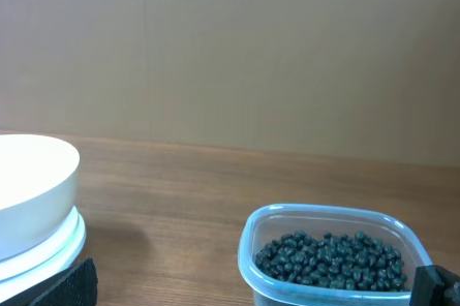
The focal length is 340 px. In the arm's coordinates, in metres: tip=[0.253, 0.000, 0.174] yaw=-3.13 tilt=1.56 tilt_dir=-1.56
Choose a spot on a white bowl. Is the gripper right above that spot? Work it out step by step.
White bowl: at (2, 174)
Where the gripper would land: below the picture
Error right in the picture ≈ -0.285 m
Error up in the picture ≈ 0.258 m
Picture right, in the arm's axes = (cos(yaw), sin(yaw)) = (cos(-3.13), sin(-3.13)) = (-1.000, -0.012)
Picture up, in the arm's axes = (-sin(yaw), cos(yaw)) = (0.012, -1.000)
Move = error right × picture right + error up × picture up = -0.285 × (-1.000, -0.012) + 0.258 × (0.012, -1.000) = (0.288, -0.255) m
Target = tip + move = (0.253, 0.000) + (0.288, -0.255) = (0.541, -0.255) m
Length of the move = √(0.288² + (-0.255)²) = 0.385 m
Lined up (within 0.02 m)? 0.385 ≥ 0.02, so no
